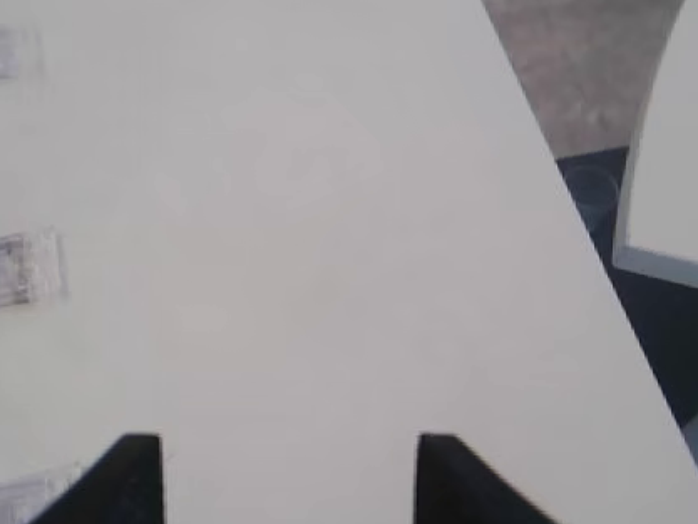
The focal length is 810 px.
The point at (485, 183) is 0.00 m above the table.
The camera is 0.35 m above the table.
